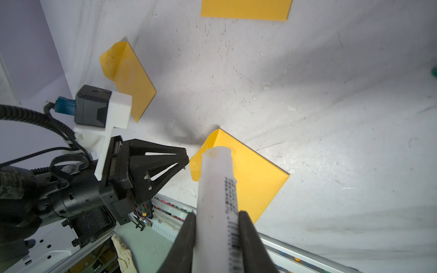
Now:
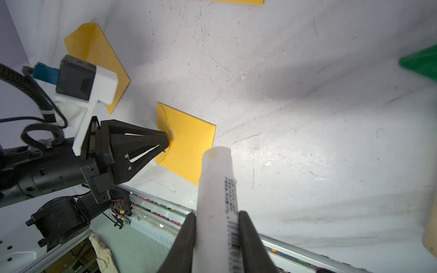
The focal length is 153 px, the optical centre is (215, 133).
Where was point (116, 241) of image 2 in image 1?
[137, 242]
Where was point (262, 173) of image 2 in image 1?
[285, 180]
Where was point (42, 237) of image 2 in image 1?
[76, 237]
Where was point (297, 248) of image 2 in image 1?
[322, 258]
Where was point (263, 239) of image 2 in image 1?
[286, 247]
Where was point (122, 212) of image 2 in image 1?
[144, 215]
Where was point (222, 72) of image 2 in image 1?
[245, 83]
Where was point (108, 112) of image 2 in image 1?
[135, 122]
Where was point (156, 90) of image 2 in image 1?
[180, 101]
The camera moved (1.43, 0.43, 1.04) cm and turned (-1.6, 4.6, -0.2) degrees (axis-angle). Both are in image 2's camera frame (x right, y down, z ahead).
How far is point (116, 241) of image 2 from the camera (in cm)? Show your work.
Same point in image 1: (137, 242)
Lens distortion: small, but non-square pixels can throw off triangulation
Depth by eye ≈ 54.6 cm
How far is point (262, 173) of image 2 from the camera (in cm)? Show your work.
Same point in image 1: (285, 180)
Lens distortion: small
Without the rotation = (285, 180) rotated by (1.6, -4.6, 0.2) degrees = (270, 174)
Disparity in x = 270 − 262 = 8 px, too small to triangulate
Depth by eye ≈ 19.7 cm
